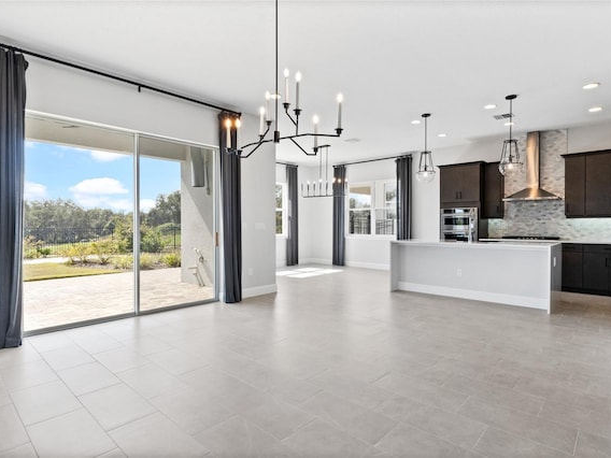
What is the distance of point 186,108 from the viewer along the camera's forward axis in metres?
5.40

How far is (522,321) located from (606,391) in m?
1.93

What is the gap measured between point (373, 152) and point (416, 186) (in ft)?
4.55

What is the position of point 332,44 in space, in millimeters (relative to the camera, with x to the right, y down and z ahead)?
(279, -1853, 3723)

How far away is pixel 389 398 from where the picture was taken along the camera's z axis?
2.60m

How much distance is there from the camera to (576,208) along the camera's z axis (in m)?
6.58

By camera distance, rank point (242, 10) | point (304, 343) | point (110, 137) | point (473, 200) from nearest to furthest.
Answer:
point (242, 10), point (304, 343), point (110, 137), point (473, 200)

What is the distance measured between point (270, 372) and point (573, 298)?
5578mm

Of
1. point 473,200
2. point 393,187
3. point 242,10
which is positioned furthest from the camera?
point 393,187

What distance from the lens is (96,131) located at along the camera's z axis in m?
4.64

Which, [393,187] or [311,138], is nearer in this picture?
[311,138]

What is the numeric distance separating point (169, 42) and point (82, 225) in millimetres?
2399

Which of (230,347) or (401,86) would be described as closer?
(230,347)

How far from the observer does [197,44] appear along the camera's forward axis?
12.4 ft

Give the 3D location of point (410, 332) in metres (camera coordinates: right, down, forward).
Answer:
(1.18, 1.17, 4.14)

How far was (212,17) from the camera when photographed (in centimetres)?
330

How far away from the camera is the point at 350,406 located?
248 cm

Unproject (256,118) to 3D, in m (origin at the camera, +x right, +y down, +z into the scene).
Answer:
(-0.82, -1.86, 6.27)

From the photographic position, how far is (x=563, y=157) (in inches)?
267

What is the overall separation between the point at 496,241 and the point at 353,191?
468cm

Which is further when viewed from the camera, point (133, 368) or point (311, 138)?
point (311, 138)

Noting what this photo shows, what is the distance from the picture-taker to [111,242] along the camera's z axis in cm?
482

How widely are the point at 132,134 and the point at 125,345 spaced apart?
270cm
